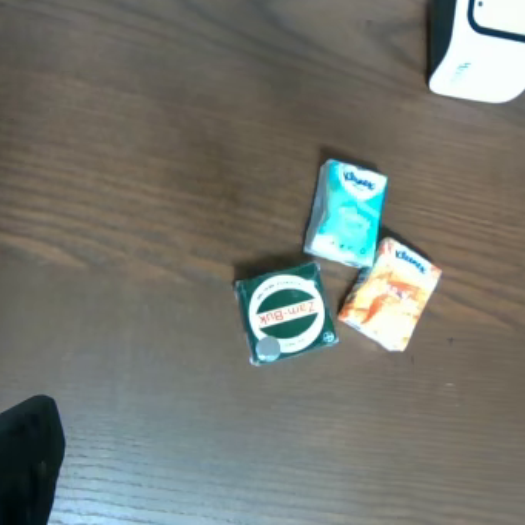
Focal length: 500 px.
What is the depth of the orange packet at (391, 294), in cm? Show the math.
True size ≈ 7.3 cm
Opposite edges: (369, 335), (414, 253)
Apparent size = √((414 - 369)² + (335 - 253)²) = 94 px
Depth = focal length · true size / apparent size = 500 · 7.3 / 94 = 38.8 cm
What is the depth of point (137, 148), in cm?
38.5
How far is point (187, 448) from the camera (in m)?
0.353
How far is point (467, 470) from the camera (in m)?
0.395
